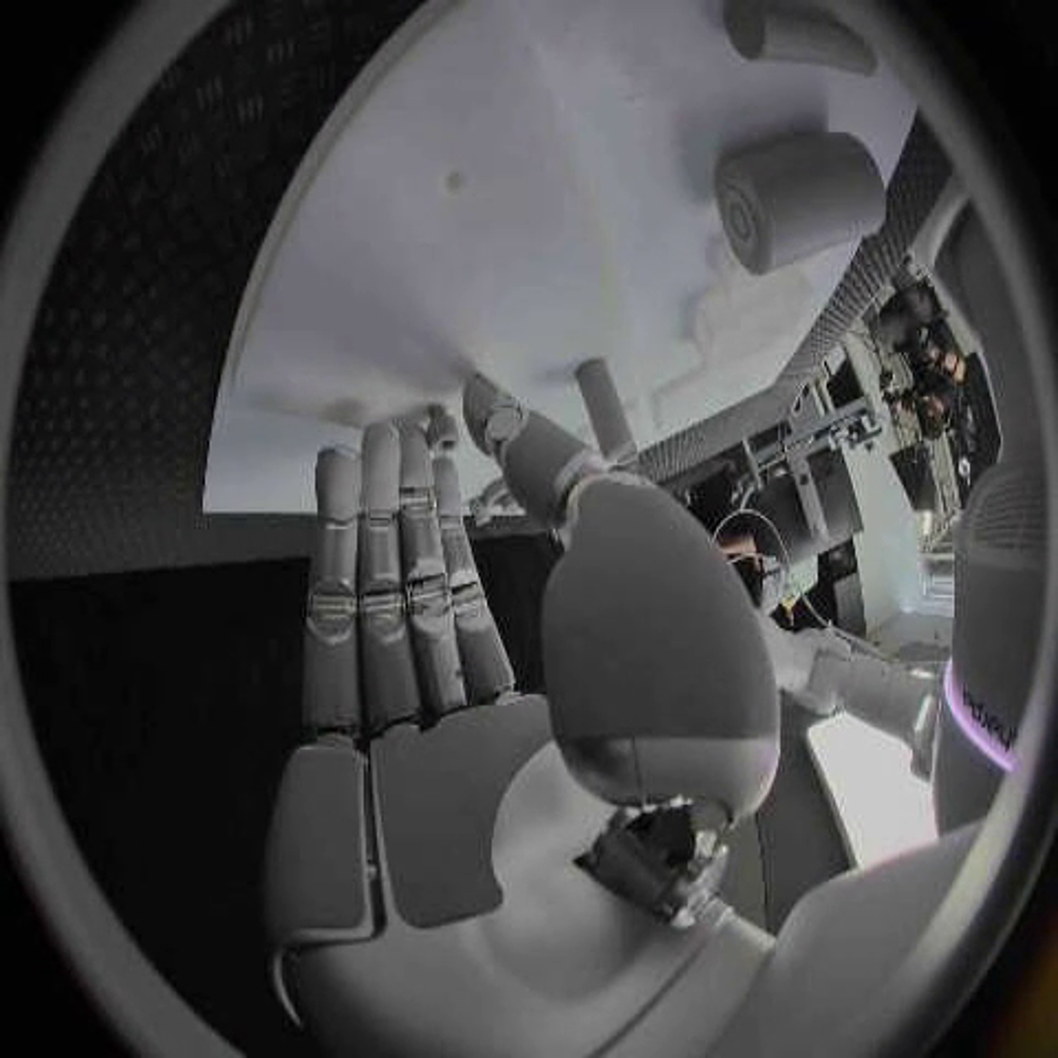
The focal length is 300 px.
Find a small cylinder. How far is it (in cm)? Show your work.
Position in the image: (598, 406)
Edge pixels: (588, 360), (622, 460)
Apparent size = √((622 - 588)² + (460 - 360)²) = 106 px
True size ≈ 4.1 cm
Distance = focal length · true size / apparent size = 300 · 4.1 / 106 = 11.6 cm
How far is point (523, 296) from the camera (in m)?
0.086
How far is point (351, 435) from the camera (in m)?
0.119
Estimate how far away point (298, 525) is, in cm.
19.7
